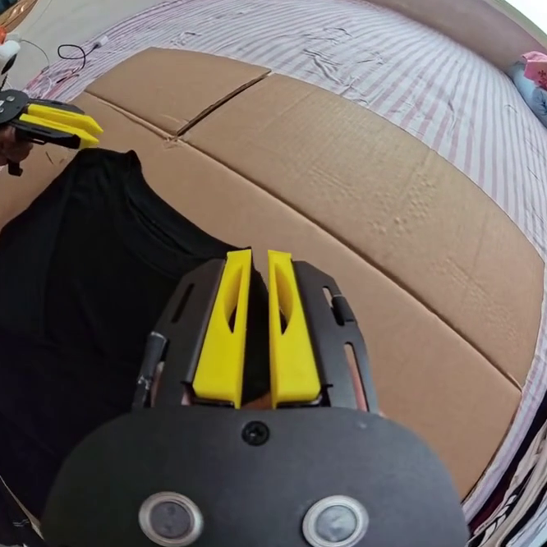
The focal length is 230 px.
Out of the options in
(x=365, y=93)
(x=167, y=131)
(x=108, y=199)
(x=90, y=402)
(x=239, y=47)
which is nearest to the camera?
(x=90, y=402)

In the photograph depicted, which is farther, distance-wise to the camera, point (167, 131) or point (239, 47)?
point (239, 47)

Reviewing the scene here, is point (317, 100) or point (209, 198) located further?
point (317, 100)

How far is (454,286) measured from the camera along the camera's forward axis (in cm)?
28.6

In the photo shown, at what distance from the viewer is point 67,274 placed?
26.4cm

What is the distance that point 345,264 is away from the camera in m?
0.292

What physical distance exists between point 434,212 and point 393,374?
25.5 centimetres

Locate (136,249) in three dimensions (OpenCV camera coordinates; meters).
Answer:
(-0.188, -0.031, 0.282)

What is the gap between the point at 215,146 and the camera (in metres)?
0.345

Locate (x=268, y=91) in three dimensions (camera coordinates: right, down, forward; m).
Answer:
(-0.005, -0.380, 0.391)

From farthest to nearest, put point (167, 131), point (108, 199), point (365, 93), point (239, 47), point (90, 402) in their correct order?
point (239, 47), point (365, 93), point (167, 131), point (108, 199), point (90, 402)

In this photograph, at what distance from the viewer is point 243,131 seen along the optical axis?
1.163ft

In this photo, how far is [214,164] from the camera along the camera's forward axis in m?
0.333

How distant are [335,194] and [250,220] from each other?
0.430 ft

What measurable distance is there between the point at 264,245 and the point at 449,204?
12.99 inches

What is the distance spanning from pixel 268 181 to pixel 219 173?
7.8 cm

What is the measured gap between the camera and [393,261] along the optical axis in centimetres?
29.4

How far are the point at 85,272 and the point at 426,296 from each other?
0.486 m

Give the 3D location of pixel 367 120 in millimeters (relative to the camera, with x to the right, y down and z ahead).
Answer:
(190, -293, 369)

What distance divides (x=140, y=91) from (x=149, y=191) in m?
0.378

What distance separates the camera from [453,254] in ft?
0.981

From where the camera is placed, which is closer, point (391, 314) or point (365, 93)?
point (391, 314)

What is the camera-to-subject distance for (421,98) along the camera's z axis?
464 mm
